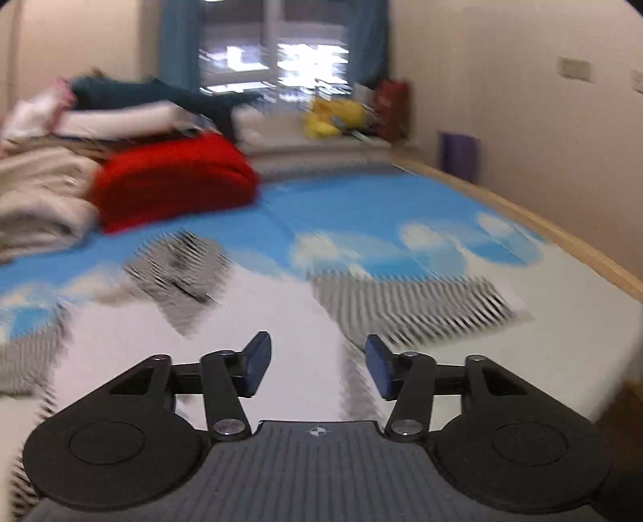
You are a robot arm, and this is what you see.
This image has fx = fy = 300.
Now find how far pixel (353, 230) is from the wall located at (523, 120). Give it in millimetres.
1014 millimetres.

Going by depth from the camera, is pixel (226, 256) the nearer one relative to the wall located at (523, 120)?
Yes.

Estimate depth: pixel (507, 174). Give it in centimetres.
116.6 centimetres.

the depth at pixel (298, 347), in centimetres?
42.2 centimetres.

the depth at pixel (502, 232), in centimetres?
75.8 centimetres.

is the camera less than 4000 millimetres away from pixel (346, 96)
Yes.

